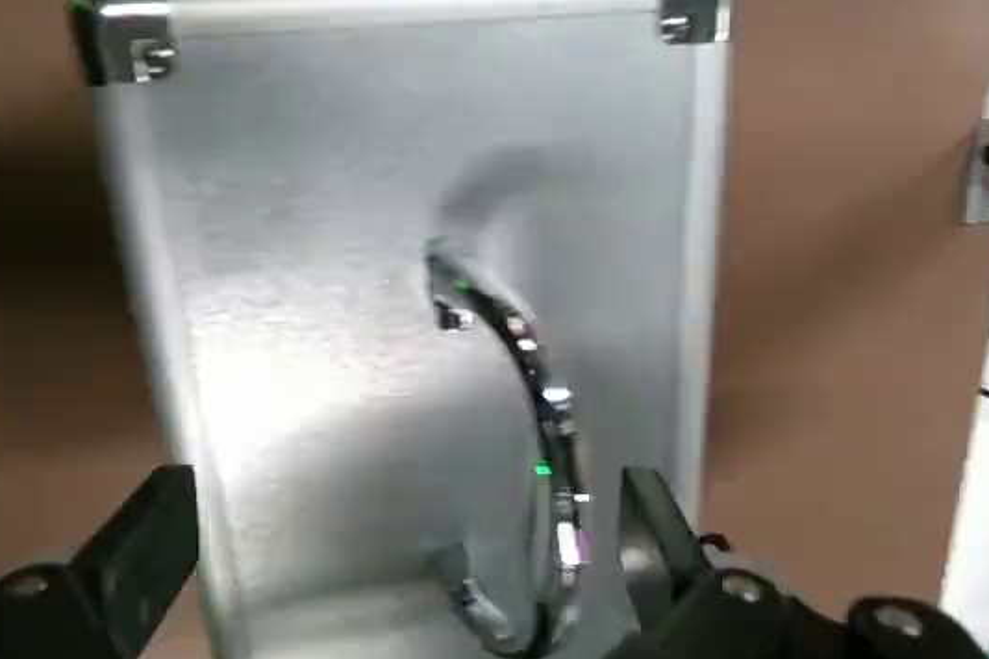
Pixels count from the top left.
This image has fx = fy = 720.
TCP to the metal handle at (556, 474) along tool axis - 0.9 centimeters
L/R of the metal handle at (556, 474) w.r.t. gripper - right
